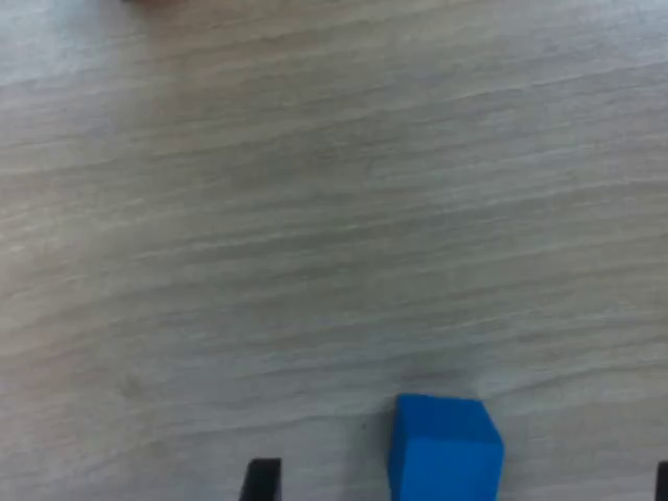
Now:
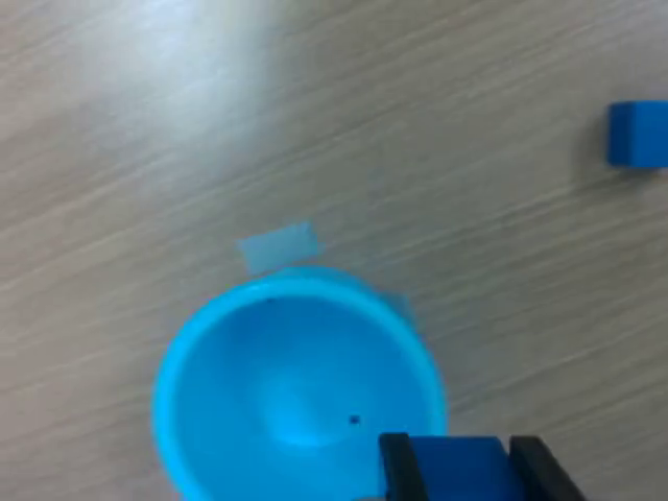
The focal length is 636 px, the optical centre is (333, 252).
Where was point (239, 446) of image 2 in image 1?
out of view
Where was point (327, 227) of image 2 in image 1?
out of view
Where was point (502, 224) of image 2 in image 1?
out of view
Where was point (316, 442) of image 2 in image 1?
out of view
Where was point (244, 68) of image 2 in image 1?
out of view
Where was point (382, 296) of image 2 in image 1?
out of view
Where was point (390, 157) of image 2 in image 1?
out of view
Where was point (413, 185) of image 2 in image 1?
out of view
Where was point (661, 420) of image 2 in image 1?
out of view
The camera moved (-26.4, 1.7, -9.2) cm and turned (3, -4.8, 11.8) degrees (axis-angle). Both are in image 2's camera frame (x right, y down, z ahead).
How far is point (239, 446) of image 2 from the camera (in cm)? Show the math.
In image 1: out of view, so can't triangulate
Depth ≈ 26.5 cm
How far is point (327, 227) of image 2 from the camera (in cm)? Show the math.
In image 1: out of view, so can't triangulate
Depth ≈ 28.1 cm
